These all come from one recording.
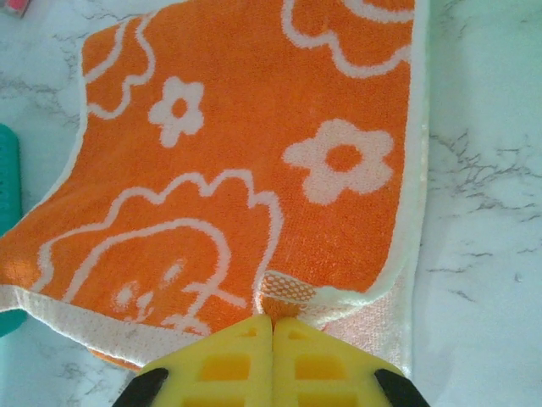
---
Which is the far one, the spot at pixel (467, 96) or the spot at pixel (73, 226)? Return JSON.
{"answer": "spot at pixel (73, 226)"}
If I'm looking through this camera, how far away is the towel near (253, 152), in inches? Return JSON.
{"answer_in": 8}
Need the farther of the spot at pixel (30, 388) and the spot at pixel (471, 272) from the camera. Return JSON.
{"answer": "spot at pixel (30, 388)"}
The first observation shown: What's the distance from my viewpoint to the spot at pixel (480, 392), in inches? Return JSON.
{"answer_in": 6}
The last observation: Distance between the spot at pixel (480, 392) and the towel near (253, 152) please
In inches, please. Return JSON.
{"answer_in": 7}
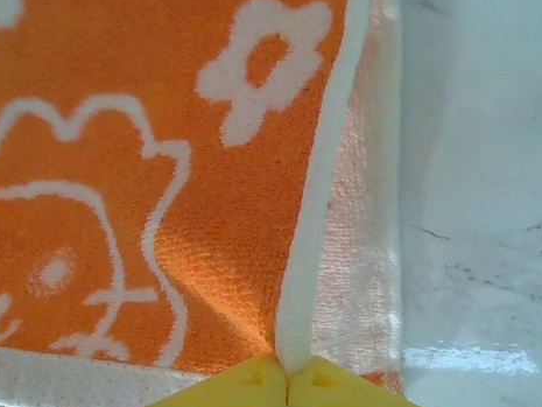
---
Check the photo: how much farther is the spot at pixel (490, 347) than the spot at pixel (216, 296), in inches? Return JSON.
{"answer_in": 1}
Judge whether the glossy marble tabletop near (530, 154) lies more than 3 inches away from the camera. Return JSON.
{"answer": true}
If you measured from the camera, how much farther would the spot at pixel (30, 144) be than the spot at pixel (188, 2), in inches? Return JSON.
{"answer_in": 1}
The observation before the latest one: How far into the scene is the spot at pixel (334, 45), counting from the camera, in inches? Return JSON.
{"answer_in": 7}
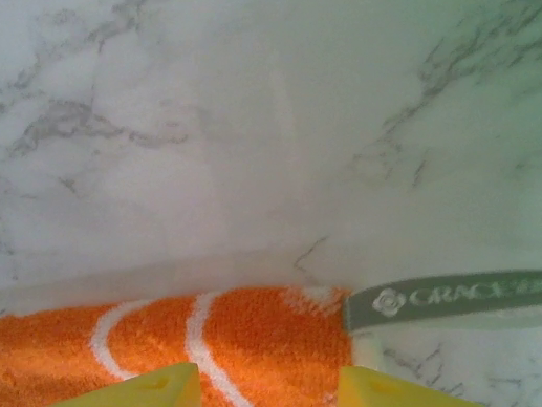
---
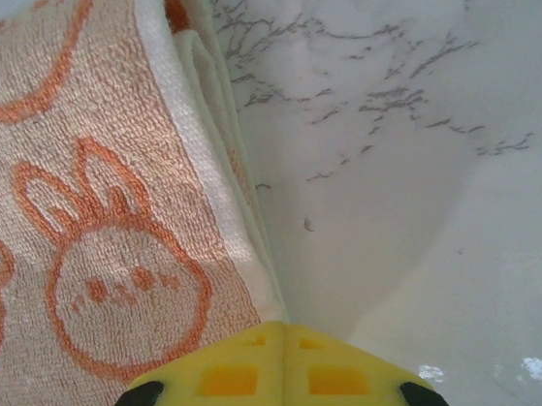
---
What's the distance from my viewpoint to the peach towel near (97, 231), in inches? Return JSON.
{"answer_in": 4}
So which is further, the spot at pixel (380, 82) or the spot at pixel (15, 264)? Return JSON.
{"answer": "spot at pixel (15, 264)"}
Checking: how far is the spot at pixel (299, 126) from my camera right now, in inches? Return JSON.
{"answer_in": 4}
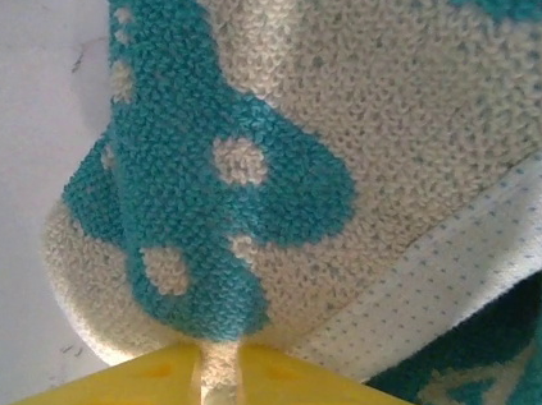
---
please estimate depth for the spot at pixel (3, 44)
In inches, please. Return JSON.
{"answer_in": 4}
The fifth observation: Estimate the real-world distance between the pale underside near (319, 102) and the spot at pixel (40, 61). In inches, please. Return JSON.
{"answer_in": 3}
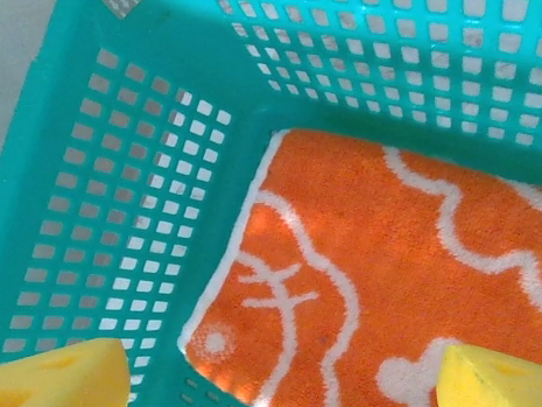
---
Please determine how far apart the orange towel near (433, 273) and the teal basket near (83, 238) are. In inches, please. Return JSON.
{"answer_in": 6}
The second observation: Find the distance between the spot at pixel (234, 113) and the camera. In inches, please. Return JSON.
{"answer_in": 6}
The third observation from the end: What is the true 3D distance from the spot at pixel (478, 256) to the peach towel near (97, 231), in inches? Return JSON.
{"answer_in": 4}
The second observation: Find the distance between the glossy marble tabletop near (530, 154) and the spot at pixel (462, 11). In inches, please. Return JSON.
{"answer_in": 2}
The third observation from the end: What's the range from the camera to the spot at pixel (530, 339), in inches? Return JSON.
{"answer_in": 3}
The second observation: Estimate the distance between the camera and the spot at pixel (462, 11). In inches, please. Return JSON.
{"answer_in": 5}
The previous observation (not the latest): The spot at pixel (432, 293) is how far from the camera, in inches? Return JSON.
{"answer_in": 3}
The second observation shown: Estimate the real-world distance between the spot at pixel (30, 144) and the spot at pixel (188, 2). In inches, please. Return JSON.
{"answer_in": 3}
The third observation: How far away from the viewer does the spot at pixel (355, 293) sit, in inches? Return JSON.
{"answer_in": 5}
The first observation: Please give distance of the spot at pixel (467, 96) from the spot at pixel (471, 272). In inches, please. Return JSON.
{"answer_in": 3}
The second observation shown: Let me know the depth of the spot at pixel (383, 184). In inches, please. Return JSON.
{"answer_in": 6}
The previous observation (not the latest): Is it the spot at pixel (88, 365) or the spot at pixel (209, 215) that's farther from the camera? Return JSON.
{"answer": "spot at pixel (88, 365)"}
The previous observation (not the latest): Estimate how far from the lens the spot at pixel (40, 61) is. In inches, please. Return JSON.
{"answer_in": 4}
